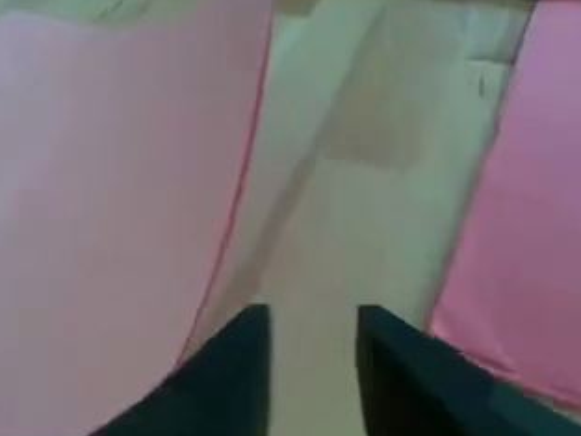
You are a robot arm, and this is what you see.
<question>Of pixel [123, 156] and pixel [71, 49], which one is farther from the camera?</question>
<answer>pixel [71, 49]</answer>
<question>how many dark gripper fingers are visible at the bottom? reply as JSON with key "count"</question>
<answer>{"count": 2}</answer>
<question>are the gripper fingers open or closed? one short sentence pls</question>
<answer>The gripper fingers are open.</answer>
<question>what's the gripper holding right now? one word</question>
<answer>Nothing</answer>
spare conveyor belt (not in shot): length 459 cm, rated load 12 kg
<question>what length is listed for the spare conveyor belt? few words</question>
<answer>459 cm</answer>
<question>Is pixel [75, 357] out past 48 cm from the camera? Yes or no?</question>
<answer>no</answer>
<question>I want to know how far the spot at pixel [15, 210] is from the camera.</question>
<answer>27.2 cm</answer>
